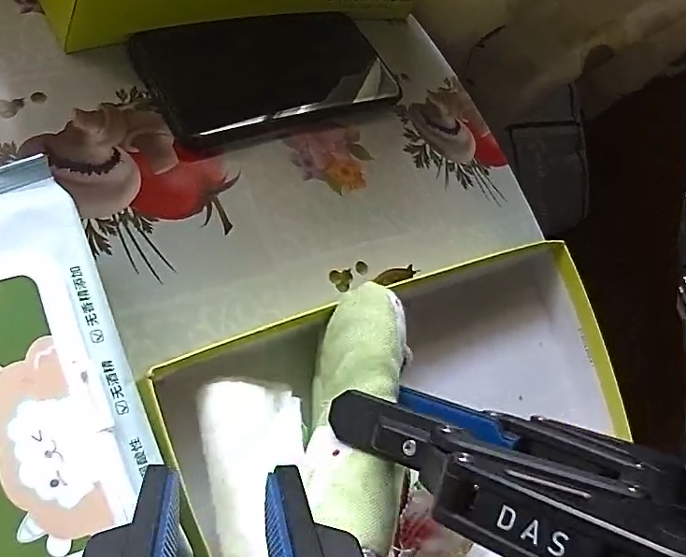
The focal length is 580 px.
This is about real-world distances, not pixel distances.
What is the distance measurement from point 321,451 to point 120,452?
78 millimetres

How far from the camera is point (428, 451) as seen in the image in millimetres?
162

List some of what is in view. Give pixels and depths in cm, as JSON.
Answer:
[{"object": "black phone", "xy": [267, 80], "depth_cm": 30.3}, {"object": "white cloth", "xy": [249, 459], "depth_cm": 20.3}, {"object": "green cloth", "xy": [361, 356], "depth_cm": 22.1}]

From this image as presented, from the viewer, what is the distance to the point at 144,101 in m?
0.27

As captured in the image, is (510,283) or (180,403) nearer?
(180,403)

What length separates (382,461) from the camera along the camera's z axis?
7.68 inches

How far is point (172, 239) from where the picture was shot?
0.813 ft

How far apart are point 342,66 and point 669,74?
27.83 inches

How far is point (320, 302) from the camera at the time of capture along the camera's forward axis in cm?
27.9

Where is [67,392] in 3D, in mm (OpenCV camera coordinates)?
(-74, 31, 142)

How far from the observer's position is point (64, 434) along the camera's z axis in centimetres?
13.6

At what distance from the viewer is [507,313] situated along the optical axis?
34.6 centimetres

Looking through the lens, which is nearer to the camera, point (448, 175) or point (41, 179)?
point (41, 179)

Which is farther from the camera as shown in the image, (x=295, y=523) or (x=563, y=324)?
(x=563, y=324)

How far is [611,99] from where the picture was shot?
0.82m

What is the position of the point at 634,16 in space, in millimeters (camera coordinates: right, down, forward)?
(274, -236, 434)

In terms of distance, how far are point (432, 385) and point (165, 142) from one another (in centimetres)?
18.1

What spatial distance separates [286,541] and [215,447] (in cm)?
11.6
